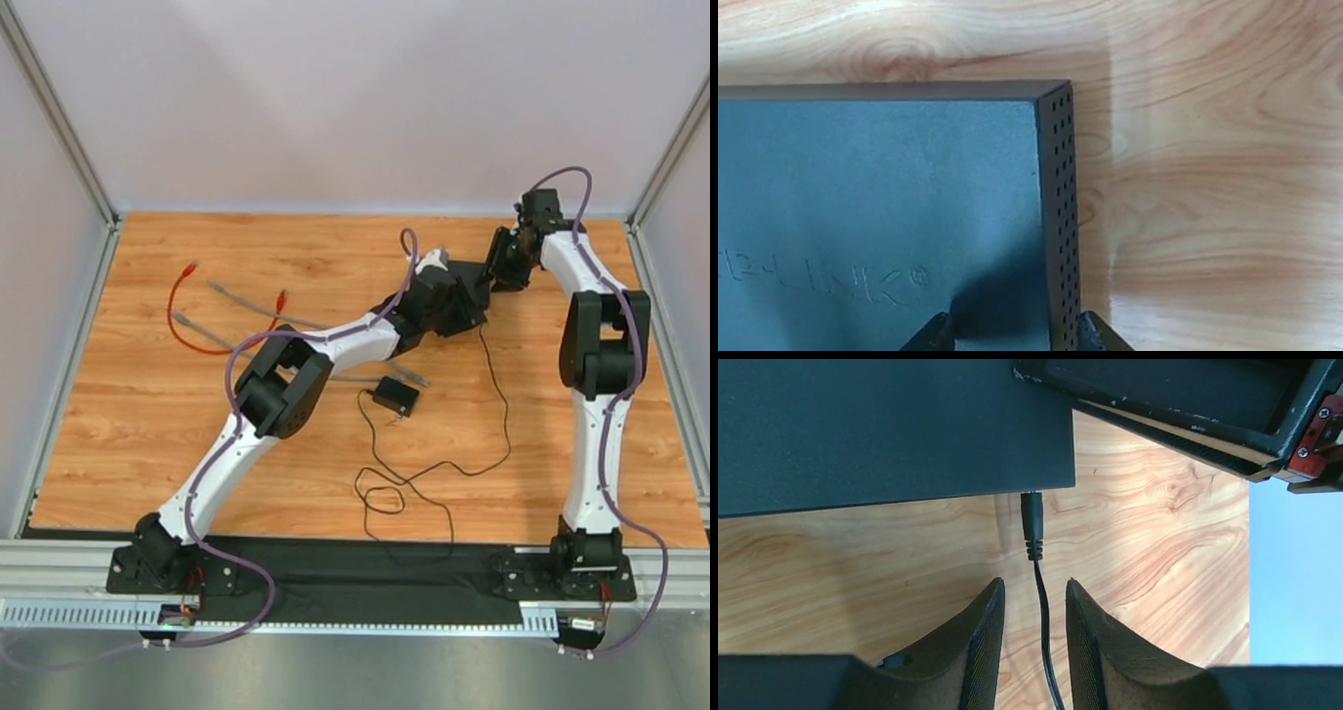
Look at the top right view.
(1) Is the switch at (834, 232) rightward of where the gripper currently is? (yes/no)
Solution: No.
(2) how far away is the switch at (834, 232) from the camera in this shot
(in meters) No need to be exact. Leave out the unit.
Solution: 0.15
